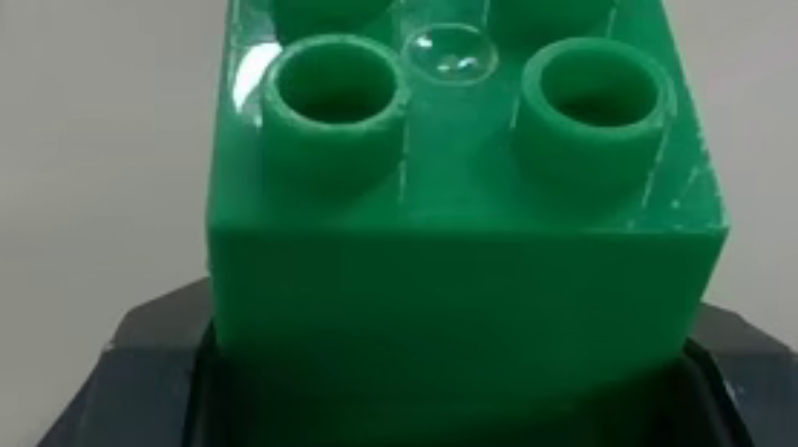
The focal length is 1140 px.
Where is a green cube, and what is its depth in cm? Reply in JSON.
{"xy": [465, 214], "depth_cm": 7.1}
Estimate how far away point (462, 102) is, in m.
0.079
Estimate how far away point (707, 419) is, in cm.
7.4
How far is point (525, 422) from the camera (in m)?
0.082
